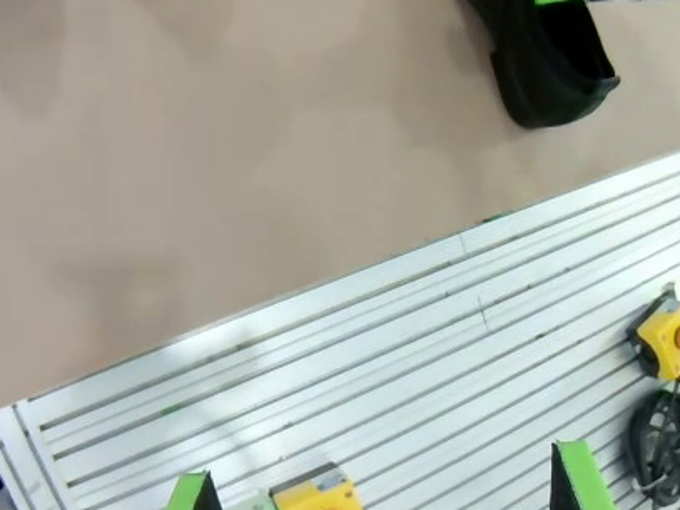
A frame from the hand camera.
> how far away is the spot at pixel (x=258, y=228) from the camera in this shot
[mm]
Approximately 438 millimetres
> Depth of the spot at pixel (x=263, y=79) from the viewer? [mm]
Approximately 441 millimetres
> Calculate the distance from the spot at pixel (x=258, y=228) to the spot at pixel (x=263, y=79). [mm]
Approximately 112 millimetres
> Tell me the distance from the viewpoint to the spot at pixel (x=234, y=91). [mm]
Approximately 434 millimetres
